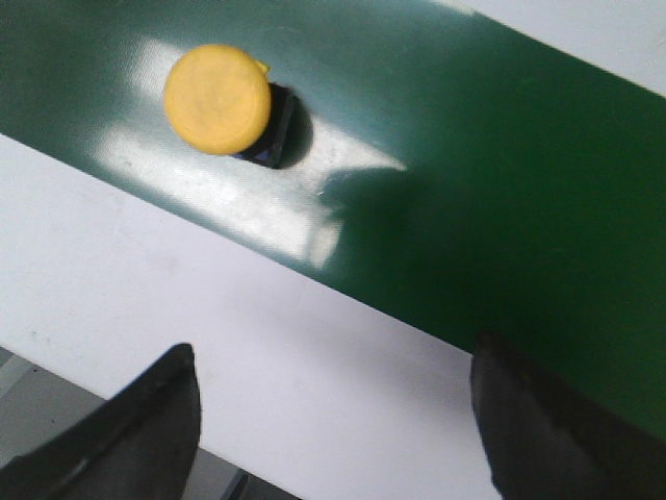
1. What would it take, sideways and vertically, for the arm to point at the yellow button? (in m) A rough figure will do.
left by 0.04 m and up by 0.06 m
